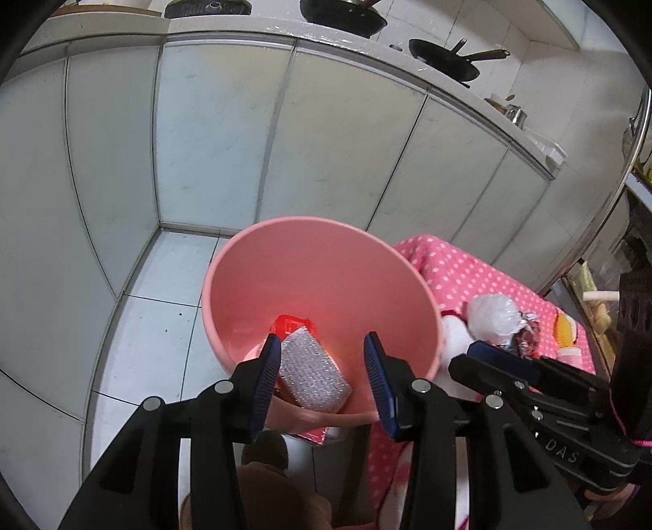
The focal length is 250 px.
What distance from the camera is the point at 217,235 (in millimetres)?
867

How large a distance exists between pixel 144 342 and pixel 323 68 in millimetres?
878

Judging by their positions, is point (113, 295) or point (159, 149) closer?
point (113, 295)

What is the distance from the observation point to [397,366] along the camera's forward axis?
0.301 ft

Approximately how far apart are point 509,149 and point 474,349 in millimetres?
920

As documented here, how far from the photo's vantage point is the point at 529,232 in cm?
88.9

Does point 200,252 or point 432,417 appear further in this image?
point 200,252

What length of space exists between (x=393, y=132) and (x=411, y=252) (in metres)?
0.50

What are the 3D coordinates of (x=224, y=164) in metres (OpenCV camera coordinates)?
(-0.303, -0.344, 0.668)

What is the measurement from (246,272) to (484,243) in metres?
1.12

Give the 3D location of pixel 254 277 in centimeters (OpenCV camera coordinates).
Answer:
(-8.1, 0.1, 28.8)

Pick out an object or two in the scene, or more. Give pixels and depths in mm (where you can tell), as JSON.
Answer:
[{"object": "tiled floor", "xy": [163, 310], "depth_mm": 627}, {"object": "countertop", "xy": [326, 37]}, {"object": "red wrapper", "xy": [291, 324], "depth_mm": 372}]

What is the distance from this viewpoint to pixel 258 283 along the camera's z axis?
30.2 centimetres

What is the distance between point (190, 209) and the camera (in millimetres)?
766

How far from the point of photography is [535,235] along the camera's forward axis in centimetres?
85.3

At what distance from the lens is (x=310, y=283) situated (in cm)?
34.2

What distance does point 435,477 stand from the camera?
41 millimetres

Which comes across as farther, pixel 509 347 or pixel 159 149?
pixel 159 149
